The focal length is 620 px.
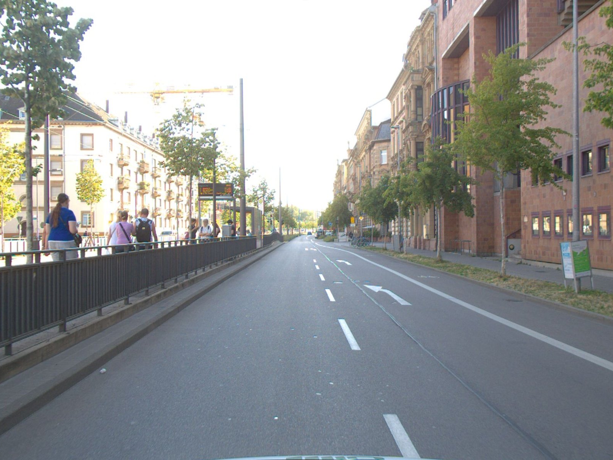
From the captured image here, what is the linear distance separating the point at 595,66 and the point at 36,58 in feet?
31.9

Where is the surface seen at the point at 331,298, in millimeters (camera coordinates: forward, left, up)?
(14737, -589, -1548)

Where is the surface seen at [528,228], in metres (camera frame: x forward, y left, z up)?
(26.60, -9.50, 0.05)

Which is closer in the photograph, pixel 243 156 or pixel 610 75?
pixel 610 75

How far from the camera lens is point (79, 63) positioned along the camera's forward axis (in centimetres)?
826

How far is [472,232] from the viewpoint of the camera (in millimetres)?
35586

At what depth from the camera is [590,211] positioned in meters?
20.7

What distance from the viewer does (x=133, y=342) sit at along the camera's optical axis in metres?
8.24

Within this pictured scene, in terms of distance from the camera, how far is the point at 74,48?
334 inches

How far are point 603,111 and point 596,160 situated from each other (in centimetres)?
1075

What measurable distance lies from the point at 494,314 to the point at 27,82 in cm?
925

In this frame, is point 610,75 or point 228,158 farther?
point 228,158

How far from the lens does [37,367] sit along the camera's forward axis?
627 centimetres

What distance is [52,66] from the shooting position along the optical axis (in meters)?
8.27

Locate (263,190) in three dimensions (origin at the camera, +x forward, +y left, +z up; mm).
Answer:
(52106, 3594, 3197)

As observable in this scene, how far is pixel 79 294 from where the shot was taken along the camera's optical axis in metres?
7.96

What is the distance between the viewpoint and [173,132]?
19.8 metres

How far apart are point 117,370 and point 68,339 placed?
0.87 metres

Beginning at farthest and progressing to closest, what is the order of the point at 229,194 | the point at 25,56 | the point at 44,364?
the point at 229,194, the point at 25,56, the point at 44,364

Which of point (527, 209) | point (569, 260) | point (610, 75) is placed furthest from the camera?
point (527, 209)

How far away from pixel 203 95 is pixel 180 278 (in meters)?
7.20

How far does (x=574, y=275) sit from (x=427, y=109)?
3290 cm

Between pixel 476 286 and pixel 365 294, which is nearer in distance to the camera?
pixel 365 294
